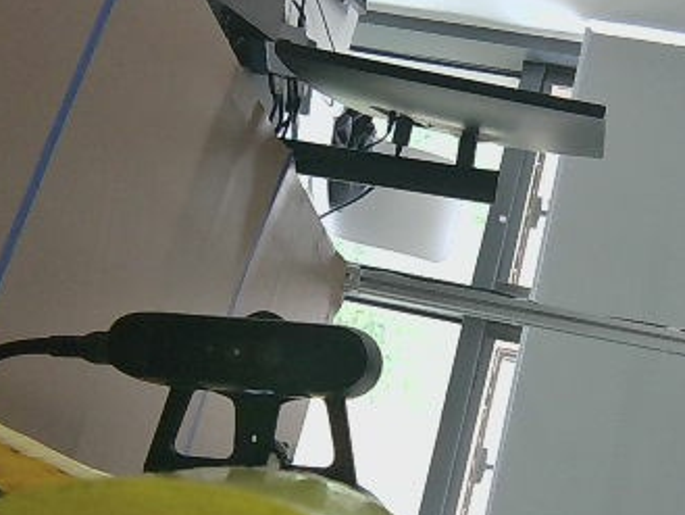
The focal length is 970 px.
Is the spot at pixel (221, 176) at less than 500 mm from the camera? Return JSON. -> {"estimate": false}
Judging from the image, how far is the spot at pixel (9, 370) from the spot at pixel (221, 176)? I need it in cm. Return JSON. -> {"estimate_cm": 33.8}
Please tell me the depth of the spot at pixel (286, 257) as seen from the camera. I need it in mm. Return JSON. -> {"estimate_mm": 1174}
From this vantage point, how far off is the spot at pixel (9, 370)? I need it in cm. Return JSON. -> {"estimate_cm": 66.5}
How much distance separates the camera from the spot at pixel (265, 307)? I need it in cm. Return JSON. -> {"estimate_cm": 113.2}
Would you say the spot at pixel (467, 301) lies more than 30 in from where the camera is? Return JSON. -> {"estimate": true}
